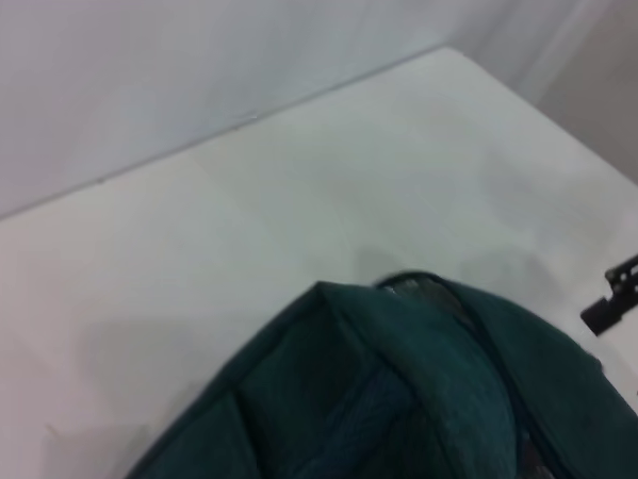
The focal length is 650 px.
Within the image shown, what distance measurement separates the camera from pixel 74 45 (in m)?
0.334

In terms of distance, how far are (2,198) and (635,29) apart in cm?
127.7

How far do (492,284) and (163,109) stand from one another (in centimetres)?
28.6

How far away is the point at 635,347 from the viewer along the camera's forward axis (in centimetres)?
53.8

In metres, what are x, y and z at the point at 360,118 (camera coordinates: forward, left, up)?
(0.608, -0.039, 0.114)

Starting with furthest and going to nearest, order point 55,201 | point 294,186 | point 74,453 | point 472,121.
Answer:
point 472,121
point 294,186
point 55,201
point 74,453

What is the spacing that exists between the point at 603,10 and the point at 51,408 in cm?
127.9

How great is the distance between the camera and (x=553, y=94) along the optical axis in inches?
56.68

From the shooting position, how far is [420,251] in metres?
0.517

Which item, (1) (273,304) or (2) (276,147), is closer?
(1) (273,304)

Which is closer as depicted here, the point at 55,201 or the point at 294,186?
the point at 55,201

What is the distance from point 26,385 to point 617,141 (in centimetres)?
136.8

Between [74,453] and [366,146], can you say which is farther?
[366,146]

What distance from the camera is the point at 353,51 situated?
1.949 ft

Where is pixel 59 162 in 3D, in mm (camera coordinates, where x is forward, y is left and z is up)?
(392, 156, 46)

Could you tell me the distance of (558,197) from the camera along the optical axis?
2.123 feet

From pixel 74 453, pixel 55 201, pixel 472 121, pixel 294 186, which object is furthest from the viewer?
pixel 472 121

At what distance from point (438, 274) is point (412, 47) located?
301 mm

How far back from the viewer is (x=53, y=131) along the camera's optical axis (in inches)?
14.52

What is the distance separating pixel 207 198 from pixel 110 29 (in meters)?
0.150

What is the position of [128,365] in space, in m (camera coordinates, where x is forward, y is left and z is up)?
(0.361, 0.106, -0.070)

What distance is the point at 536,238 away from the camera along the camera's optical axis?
0.587 metres

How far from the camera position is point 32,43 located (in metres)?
0.312
